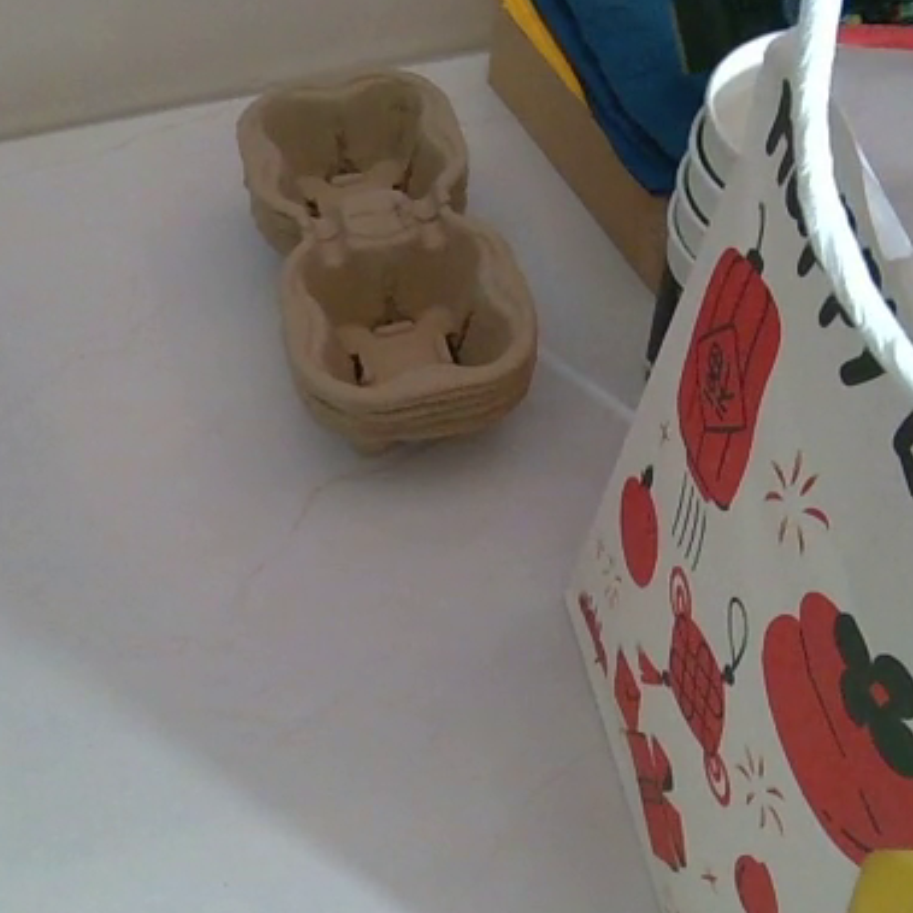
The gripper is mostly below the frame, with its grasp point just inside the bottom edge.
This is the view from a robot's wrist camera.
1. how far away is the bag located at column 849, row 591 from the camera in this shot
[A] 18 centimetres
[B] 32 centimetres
[A]
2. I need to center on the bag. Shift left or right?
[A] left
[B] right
[B]
